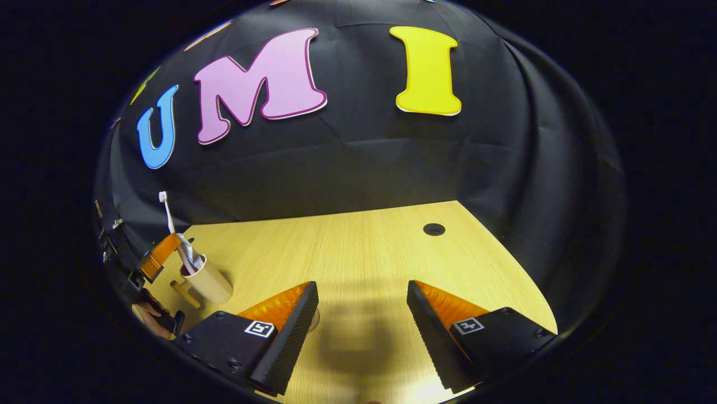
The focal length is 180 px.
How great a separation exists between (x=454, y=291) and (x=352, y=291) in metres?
0.176

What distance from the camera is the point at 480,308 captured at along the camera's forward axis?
0.077 metres

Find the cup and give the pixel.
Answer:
(208,280)

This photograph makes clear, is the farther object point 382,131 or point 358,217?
point 358,217

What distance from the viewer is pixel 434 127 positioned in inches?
14.66

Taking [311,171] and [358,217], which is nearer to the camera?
[311,171]

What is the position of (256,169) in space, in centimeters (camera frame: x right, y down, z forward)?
(-27.4, -11.4, 41.4)

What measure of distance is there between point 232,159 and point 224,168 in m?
0.048

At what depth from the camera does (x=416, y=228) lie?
425mm

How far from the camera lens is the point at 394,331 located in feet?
0.639

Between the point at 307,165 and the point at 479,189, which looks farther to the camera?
the point at 479,189

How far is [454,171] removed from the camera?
0.451 metres

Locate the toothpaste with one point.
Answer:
[192, 257]

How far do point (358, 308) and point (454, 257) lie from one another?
0.699ft

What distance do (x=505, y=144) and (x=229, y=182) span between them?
834mm

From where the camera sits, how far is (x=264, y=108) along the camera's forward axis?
0.306m

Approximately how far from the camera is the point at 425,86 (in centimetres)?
30.3

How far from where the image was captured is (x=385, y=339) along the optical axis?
18.5 cm

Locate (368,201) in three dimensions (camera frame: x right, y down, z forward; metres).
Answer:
(0.026, -0.017, 0.517)
